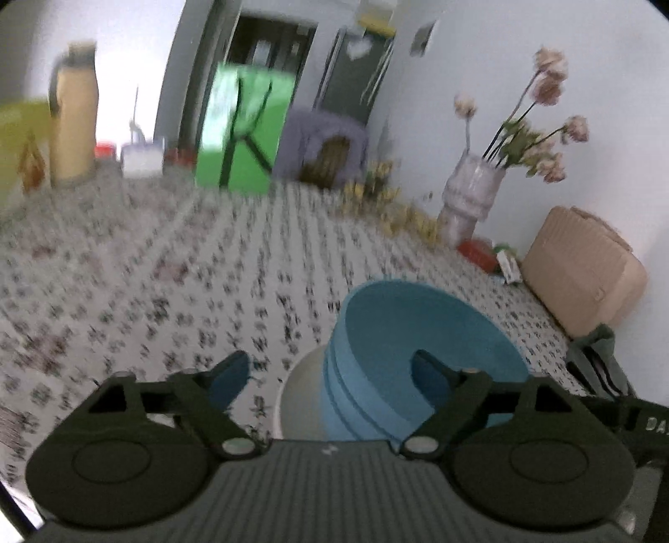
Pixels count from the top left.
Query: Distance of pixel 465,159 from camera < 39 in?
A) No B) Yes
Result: B
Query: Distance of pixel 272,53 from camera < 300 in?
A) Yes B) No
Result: A
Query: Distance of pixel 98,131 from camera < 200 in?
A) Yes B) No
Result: A
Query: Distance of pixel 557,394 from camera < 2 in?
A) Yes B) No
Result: B
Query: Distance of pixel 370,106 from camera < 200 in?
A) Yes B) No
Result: A
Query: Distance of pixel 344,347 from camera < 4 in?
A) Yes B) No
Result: B
